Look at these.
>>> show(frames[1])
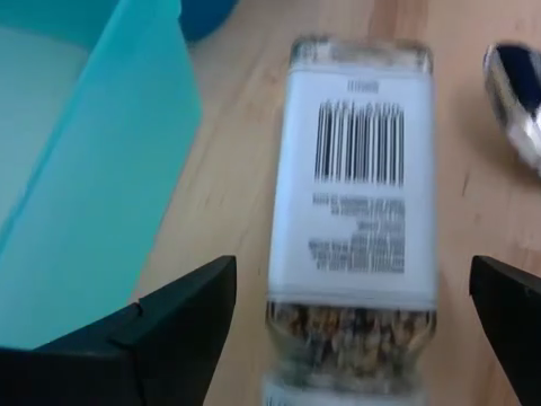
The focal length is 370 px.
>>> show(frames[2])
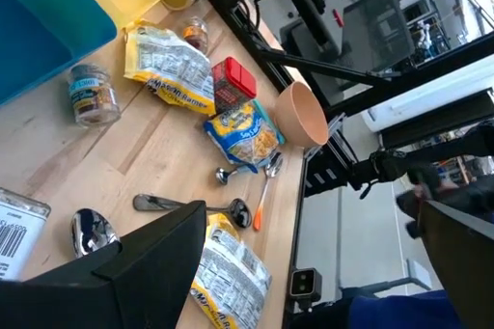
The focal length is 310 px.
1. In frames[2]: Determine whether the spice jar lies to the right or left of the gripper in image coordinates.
left
